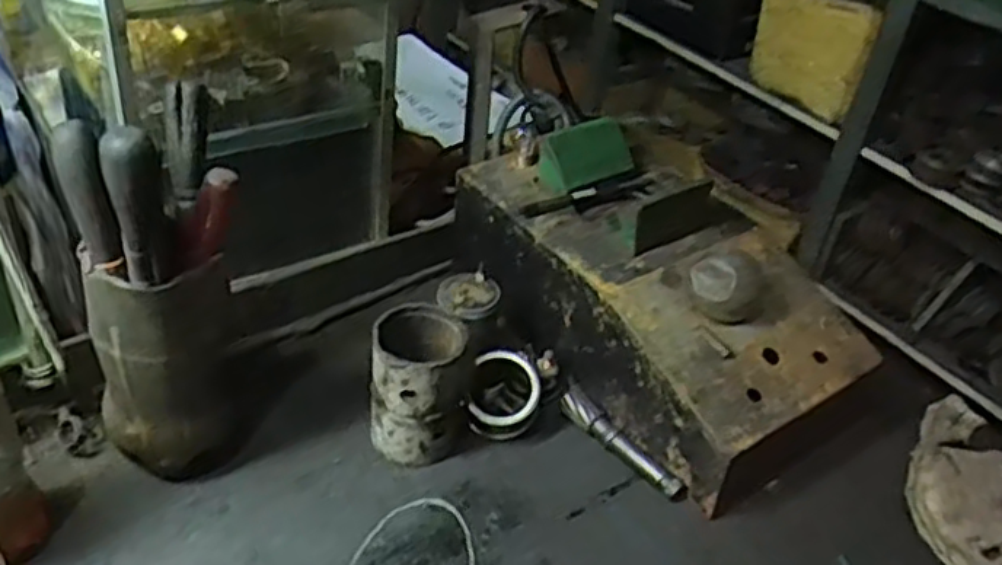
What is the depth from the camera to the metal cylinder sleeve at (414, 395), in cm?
66.4
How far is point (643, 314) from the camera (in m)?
0.672
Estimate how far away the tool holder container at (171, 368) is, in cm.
59.9
